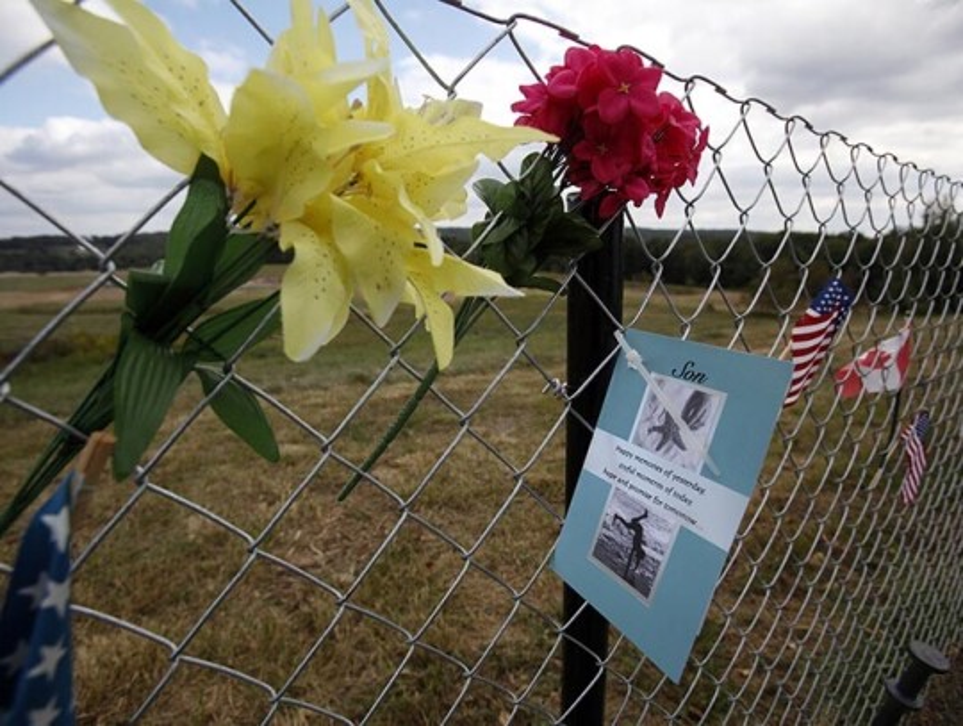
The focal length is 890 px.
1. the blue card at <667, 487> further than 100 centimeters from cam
No.
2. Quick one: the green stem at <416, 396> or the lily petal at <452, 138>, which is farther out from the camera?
It would be the green stem.
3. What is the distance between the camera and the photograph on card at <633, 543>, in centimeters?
I'd estimate 77.8 centimeters.
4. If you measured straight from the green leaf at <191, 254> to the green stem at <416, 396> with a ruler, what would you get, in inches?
Straight line: 9.6 inches.
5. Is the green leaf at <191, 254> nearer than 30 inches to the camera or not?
Yes.
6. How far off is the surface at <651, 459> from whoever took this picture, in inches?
I'd say 30.6 inches.
